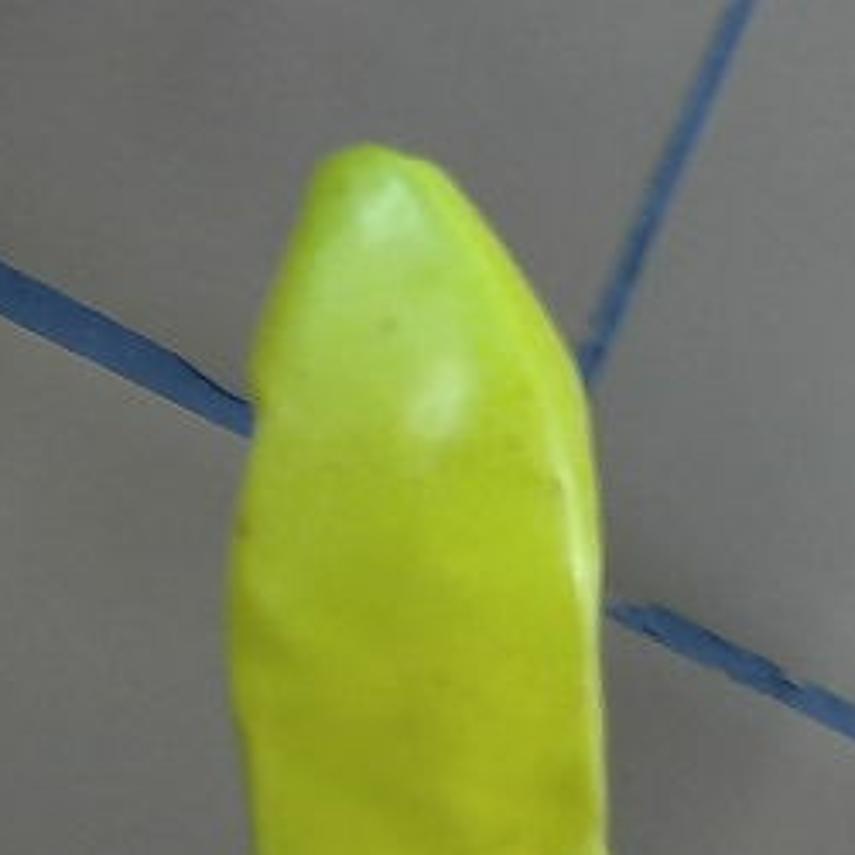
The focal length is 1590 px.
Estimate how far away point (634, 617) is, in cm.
44.8
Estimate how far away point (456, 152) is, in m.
0.39
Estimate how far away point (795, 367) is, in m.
0.47
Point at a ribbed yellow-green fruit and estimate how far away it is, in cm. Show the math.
Pixel: (418, 559)
Opposite edges: (230, 635), (595, 612)
Size in the image = √((595 - 230)² + (635 - 612)²) = 366 px
Actual size ≈ 3.4 cm
Distance = focal length · actual size / size in the image = 1590 · 3.4 / 366 = 14.8 cm
